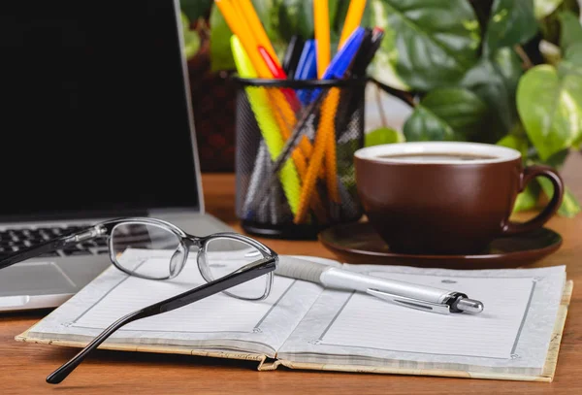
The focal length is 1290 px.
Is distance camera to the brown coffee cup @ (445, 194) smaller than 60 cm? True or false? false
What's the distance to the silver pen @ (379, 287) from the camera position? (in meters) 0.674 m
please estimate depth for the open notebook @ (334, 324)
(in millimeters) 641 mm
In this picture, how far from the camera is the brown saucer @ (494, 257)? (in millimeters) 748 mm
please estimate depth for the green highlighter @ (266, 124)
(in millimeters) 859 mm
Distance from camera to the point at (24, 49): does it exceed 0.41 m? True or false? true
